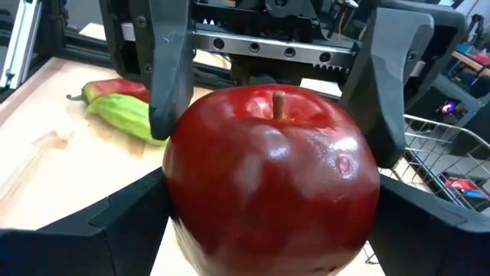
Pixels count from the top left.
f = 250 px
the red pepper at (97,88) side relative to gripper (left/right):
left
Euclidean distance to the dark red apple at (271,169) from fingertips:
1.8 inches
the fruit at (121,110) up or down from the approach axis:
down
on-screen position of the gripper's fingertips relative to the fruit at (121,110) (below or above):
below
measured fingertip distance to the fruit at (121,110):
11.3 inches
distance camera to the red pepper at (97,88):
14.1 inches
